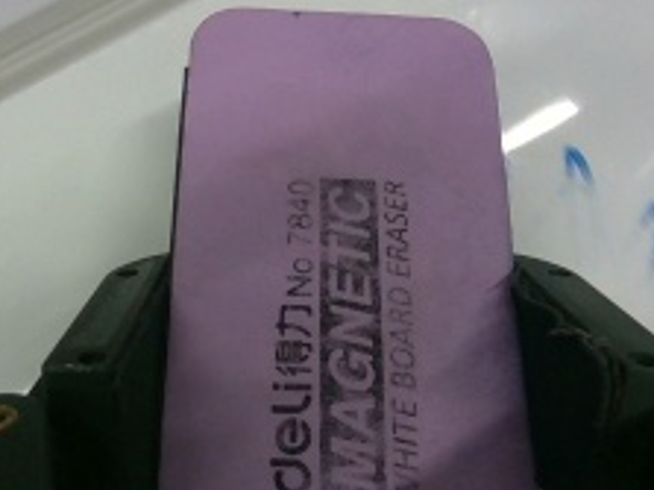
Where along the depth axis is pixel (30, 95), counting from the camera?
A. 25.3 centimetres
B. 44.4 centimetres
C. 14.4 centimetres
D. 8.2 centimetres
C. 14.4 centimetres
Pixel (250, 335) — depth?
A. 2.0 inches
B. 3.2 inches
B. 3.2 inches
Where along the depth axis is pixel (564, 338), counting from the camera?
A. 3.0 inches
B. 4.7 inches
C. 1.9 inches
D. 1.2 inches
A. 3.0 inches
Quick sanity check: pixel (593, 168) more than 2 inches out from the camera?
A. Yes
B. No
A. Yes
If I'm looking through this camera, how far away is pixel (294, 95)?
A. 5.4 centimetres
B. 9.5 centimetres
B. 9.5 centimetres
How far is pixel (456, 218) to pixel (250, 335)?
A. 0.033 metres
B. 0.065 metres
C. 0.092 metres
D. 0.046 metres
A. 0.033 metres
